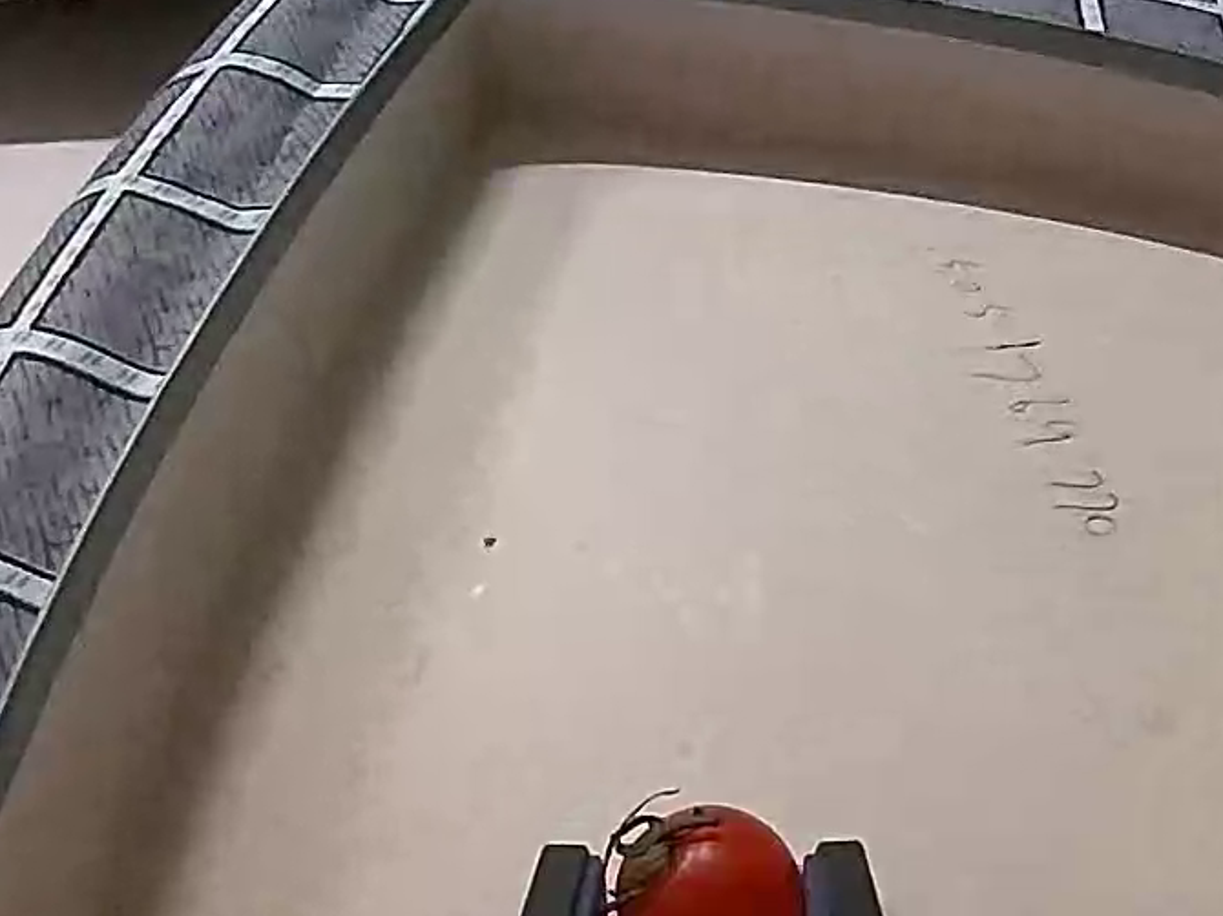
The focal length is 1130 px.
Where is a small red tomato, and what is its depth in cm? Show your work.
Position in the image: (709, 893)
Opposite edges: (612, 899), (802, 899)
Apparent size = 802 − 612 = 190 px
Physical size ≈ 2.0 cm
Distance from the camera = focal length × physical size / apparent size = 1130 × 2.0 / 190 = 11.9 cm
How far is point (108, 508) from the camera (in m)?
0.12
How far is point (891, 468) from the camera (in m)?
0.16
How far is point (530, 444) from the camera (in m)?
0.17
